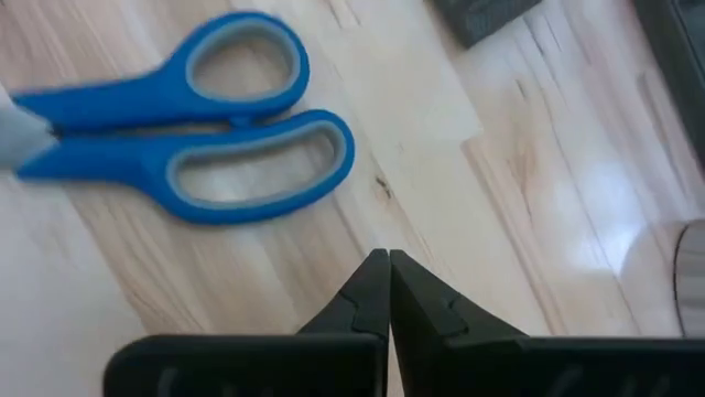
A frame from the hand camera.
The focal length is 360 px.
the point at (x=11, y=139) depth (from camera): 9.9cm.
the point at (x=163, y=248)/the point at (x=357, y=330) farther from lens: The point at (x=163, y=248).
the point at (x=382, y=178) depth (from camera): 15.8cm.
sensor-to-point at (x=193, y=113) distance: 11.8cm.
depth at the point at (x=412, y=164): 16.6cm.
